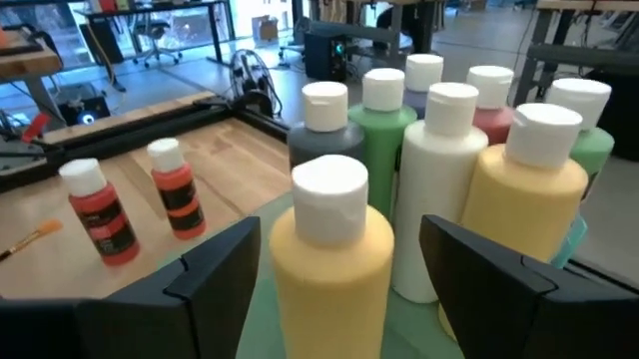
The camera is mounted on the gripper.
Query: If I'm facing the camera, should I look to my right or left of the yellow bottle @ x=331, y=234 to find the small paint bottle @ x=172, y=174?
[A] left [B] right
Result: B
Query: Suppose the small paint bottle @ x=172, y=174 and the yellow bottle @ x=331, y=234 were aligned directly in front of the lens, one behind the other. Which would be hidden, the yellow bottle @ x=331, y=234 or the small paint bottle @ x=172, y=174?
[A] the small paint bottle [B] the yellow bottle
Result: A
Query: Do you disagree or agree: the gripper isn't to the left of the small paint bottle @ x=172, y=174 in the wrist camera image.
[A] agree [B] disagree
Result: A
Query: Assuming they are the same real size, which would fill more of this camera's frame, the small paint bottle @ x=172, y=174 or the yellow bottle @ x=331, y=234?
[A] the yellow bottle [B] the small paint bottle
Result: A
